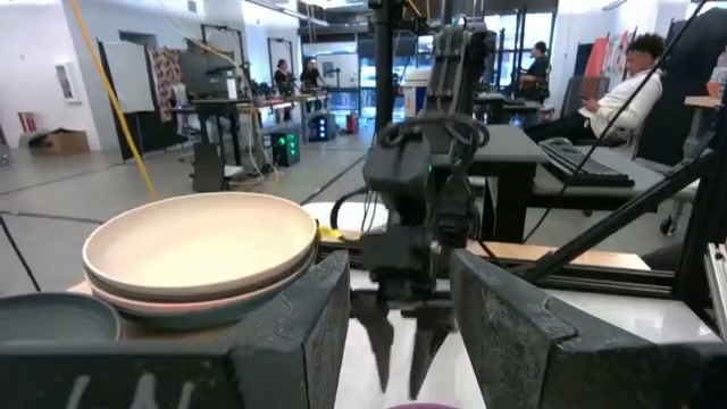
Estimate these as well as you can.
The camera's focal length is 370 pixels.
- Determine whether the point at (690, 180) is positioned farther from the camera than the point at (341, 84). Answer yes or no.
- No
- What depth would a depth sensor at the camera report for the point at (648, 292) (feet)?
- 1.9 feet
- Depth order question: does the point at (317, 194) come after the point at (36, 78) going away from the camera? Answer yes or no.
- No
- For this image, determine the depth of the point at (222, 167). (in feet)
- 12.1 feet
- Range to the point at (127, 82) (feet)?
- 15.8 feet
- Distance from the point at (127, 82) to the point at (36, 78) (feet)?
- 4.3 feet
